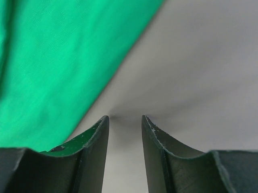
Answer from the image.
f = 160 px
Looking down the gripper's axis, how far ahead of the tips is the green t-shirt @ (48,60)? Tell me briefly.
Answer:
The approach depth from the fingertips to the green t-shirt @ (48,60) is about 2.8 cm.
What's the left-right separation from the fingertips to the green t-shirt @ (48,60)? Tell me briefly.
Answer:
Measured sideways from the fingers, the position of the green t-shirt @ (48,60) is 6.4 cm left.
